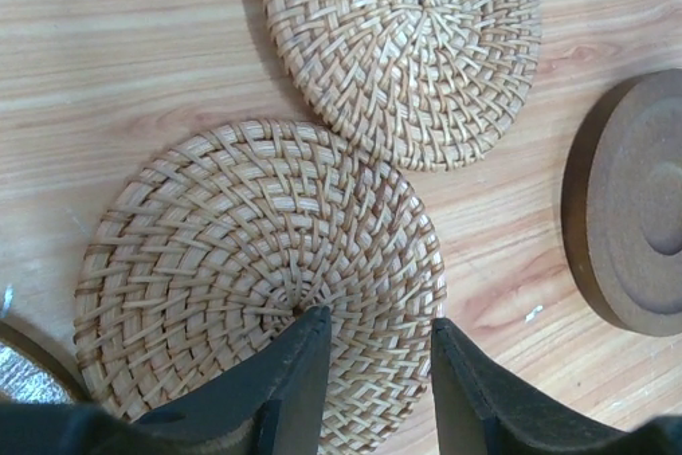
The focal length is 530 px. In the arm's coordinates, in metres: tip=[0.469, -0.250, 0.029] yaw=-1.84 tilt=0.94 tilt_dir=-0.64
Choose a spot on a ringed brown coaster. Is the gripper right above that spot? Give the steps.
Ringed brown coaster: pixel (407, 32)
Where the gripper would land: (360, 318)
Gap right in the picture: about 0.014 m
Gap up in the picture: about 0.089 m
Picture right, in the arm's axes = (cos(yaw), sin(yaw)) = (cos(-1.84), sin(-1.84)) = (-0.266, -0.964)
Picture up, in the arm's axes = (-sin(yaw), cos(yaw)) = (0.964, -0.266)
Move = gap right * picture right + gap up * picture up = 0.014 * (-0.266, -0.964) + 0.089 * (0.964, -0.266) = (0.082, -0.037) m
Goal = tip + move = (0.469, -0.250) + (0.082, -0.037) = (0.551, -0.287) m
Distance to move = sqrt(0.082^2 + (-0.037)^2) = 0.090 m
Lined up (within 0.02 m)? 0.090 >= 0.02, so no
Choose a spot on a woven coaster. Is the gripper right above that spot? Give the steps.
Woven coaster: pixel (255, 223)
Where the gripper would land: (360, 318)
Gap right in the picture: about -0.032 m
Gap up in the picture: about 0.027 m
Picture right, in the arm's axes = (cos(yaw), sin(yaw)) = (cos(-1.84), sin(-1.84)) = (-0.266, -0.964)
Picture up, in the arm's axes = (-sin(yaw), cos(yaw)) = (0.964, -0.266)
Move = gap right * picture right + gap up * picture up = -0.032 * (-0.266, -0.964) + 0.027 * (0.964, -0.266) = (0.035, 0.024) m
Goal = tip + move = (0.469, -0.250) + (0.035, 0.024) = (0.504, -0.226) m
Distance to move = sqrt(0.035^2 + 0.024^2) = 0.042 m
Lined up (within 0.02 m)? 0.042 >= 0.02, so no
